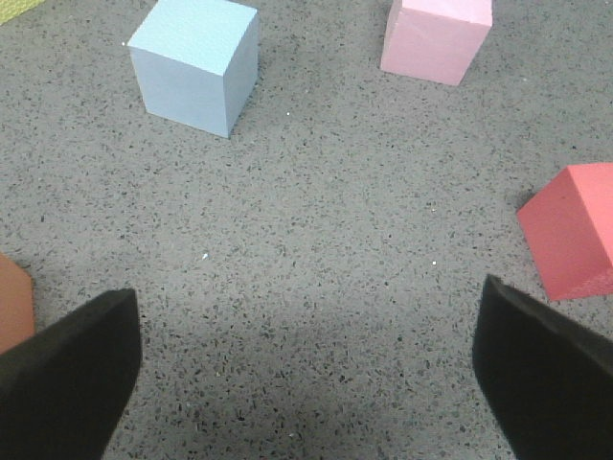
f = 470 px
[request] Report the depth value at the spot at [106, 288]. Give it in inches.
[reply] 10.5 in
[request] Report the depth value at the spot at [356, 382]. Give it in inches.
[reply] 10.1 in
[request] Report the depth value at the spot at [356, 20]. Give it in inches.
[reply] 15.4 in
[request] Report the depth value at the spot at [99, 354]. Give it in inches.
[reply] 3.2 in
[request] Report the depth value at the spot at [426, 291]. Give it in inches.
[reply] 11.3 in
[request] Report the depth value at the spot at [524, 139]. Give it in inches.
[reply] 13.8 in
